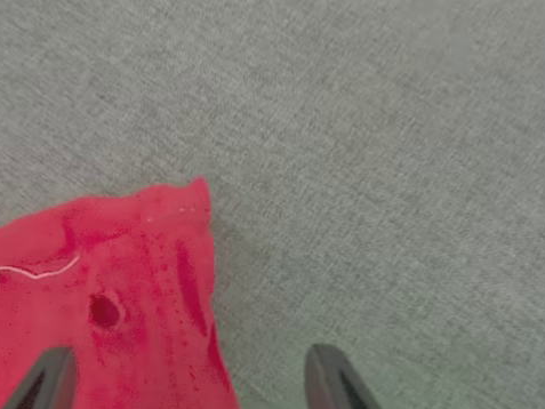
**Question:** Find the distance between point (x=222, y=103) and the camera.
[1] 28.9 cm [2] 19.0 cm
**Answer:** 2

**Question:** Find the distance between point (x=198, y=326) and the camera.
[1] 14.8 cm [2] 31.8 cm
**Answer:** 1

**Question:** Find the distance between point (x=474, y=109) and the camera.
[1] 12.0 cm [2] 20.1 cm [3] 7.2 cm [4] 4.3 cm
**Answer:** 2

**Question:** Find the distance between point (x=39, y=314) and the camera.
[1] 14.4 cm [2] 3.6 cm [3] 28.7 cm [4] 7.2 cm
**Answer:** 1

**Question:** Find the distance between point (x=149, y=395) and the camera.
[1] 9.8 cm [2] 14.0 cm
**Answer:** 2

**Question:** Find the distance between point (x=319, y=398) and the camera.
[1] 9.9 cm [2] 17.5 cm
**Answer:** 1

